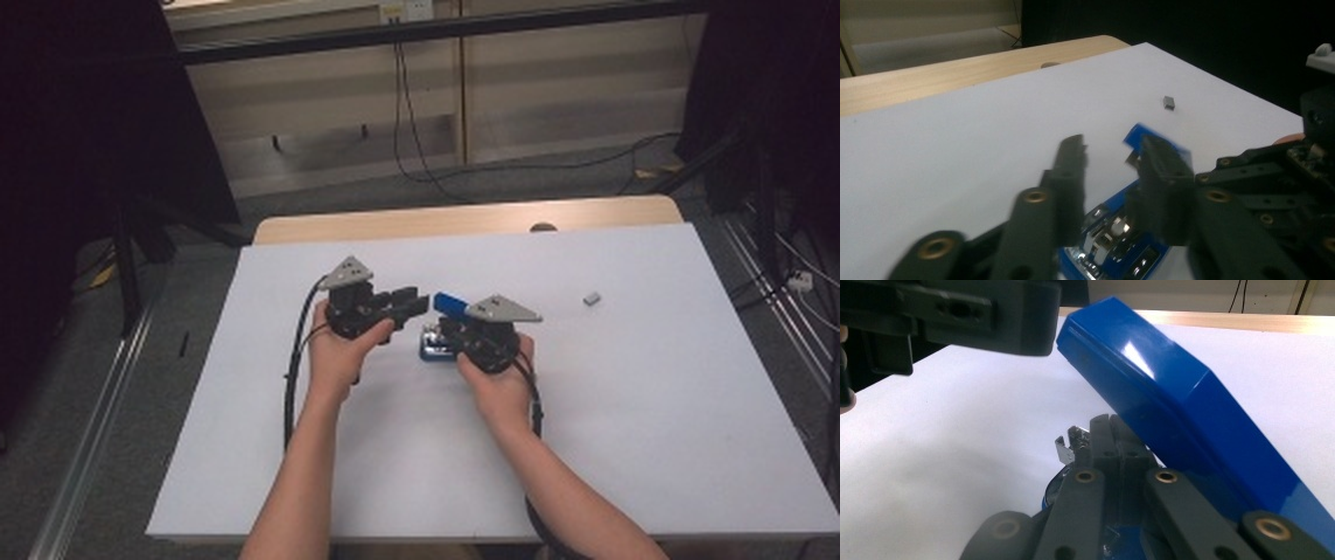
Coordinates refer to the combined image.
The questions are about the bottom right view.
> Check whether the distance from the camera to the spot at 907,506 is below 16 inches.
1: Yes
2: No
1
> If you measured from the camera, how much farther would the spot at 1041,386 be than the spot at 899,354?
1: 2.8 inches
2: 5.2 inches
2
> Report the depth value at the spot at 901,534.
1: 1.5 inches
2: 5.8 inches
3: 3.0 inches
4: 11.3 inches
2
> So how far away from us is the spot at 1117,455 in this picture?
1: 3.0 inches
2: 1.4 inches
3: 6.5 inches
1
> Please determine whether the spot at 941,548 is closer to the camera than the spot at 1175,291.
1: Yes
2: No
1
